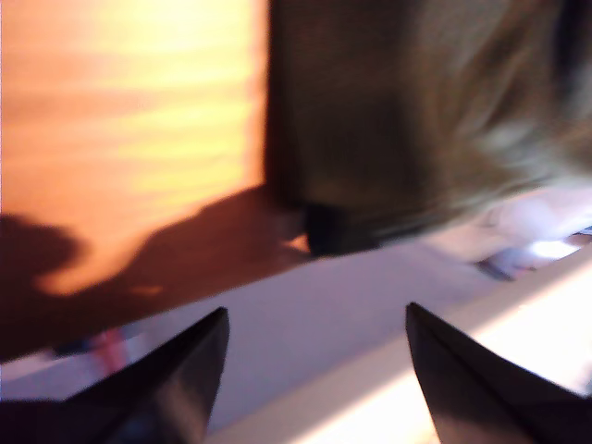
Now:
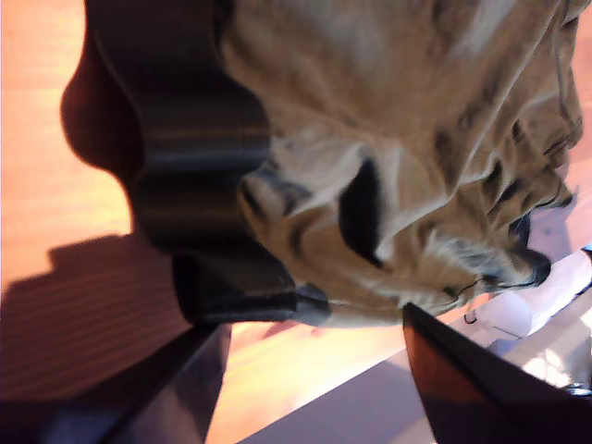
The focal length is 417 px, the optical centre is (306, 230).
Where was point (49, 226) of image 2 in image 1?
out of view
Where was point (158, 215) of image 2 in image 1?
moved
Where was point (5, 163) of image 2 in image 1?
out of view
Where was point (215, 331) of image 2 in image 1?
on the gripper
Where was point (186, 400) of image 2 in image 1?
on the gripper
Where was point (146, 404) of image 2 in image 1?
on the gripper
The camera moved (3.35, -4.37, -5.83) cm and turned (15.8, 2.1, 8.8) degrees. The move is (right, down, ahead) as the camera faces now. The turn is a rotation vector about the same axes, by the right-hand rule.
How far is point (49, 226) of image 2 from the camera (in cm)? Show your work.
Match in image 1: out of view, so can't triangulate
Depth by eye: about 11.4 cm
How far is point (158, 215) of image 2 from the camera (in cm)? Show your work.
Match in image 1: it moved, so can't triangulate
Depth by eye: about 12.5 cm
